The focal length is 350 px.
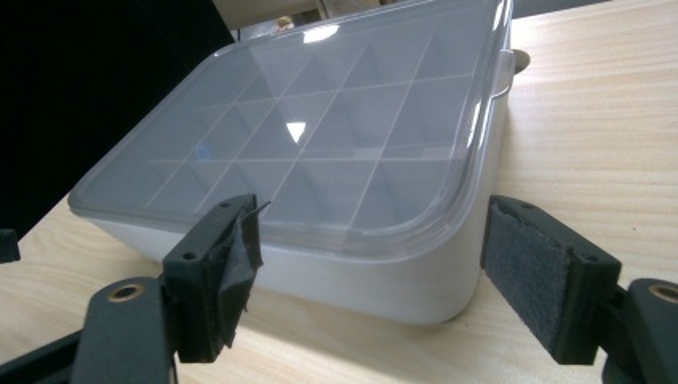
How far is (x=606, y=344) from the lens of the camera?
64mm

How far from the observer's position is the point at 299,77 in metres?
0.312

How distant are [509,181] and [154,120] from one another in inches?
12.59

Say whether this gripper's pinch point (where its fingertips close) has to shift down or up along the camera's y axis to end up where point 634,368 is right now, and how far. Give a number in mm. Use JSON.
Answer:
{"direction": "down", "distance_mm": 23}

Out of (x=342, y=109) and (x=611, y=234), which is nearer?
(x=611, y=234)

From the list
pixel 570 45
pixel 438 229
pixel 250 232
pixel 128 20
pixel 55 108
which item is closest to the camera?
pixel 250 232

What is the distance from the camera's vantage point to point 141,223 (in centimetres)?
22.3

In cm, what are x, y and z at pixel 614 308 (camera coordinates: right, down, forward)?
(5.2, 2.2, 6.4)

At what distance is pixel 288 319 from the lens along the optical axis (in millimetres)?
230

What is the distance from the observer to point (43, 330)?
0.308 meters

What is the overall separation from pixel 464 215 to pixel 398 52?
182 mm

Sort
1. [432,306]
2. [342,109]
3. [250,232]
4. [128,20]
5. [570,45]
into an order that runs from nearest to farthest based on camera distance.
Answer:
[250,232] < [432,306] < [342,109] < [570,45] < [128,20]

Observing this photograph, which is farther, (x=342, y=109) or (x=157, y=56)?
(x=157, y=56)

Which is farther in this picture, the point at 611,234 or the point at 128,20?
the point at 128,20

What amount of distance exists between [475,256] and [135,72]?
127.6 cm

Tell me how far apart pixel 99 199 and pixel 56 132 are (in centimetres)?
91.7

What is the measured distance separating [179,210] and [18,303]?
11.06 inches

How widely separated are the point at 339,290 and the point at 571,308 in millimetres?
133

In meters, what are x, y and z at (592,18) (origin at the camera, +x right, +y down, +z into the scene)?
(0.239, -0.163, 0.324)

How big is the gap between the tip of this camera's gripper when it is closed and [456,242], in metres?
0.057

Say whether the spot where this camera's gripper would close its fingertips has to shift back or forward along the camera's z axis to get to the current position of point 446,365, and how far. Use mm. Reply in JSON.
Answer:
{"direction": "forward", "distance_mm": 67}

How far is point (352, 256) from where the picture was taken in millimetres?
147

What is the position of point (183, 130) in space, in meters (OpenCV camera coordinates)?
(-0.144, -0.057, 0.322)

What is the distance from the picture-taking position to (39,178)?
90.3 centimetres

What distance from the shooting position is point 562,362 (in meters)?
0.070

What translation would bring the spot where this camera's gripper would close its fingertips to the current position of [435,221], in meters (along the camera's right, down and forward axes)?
(0.032, 0.006, 0.032)

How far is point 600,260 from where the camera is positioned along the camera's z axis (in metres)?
0.065
